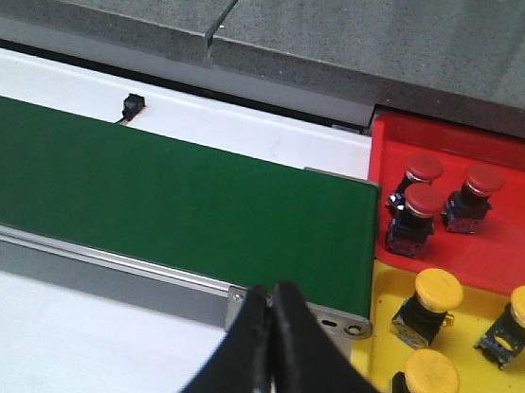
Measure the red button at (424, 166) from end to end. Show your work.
Real size ≈ 3.5 cm
Edge pixels: (407, 166), (442, 166)
Size in pixels = 442 - 407 = 35 px
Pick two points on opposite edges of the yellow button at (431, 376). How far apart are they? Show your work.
Real size ≈ 3.6 cm
Edge pixels: (405, 376), (458, 376)
Size in pixels = 458 - 405 = 53 px
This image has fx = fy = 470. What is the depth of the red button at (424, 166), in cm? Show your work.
Depth = focal length * real size / size in pixels = 470 * 3.5 / 35 = 47.0 cm
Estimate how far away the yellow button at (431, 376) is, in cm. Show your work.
Depth = focal length * real size / size in pixels = 470 * 3.6 / 53 = 31.9 cm
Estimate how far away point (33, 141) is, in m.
0.44
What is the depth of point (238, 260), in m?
0.38
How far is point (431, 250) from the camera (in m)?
0.49
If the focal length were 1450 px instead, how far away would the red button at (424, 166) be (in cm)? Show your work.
Depth = focal length * real size / size in pixels = 1450 * 3.5 / 35 = 145.0 cm
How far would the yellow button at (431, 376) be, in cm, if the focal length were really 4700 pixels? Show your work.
Depth = focal length * real size / size in pixels = 4700 * 3.6 / 53 = 319.2 cm
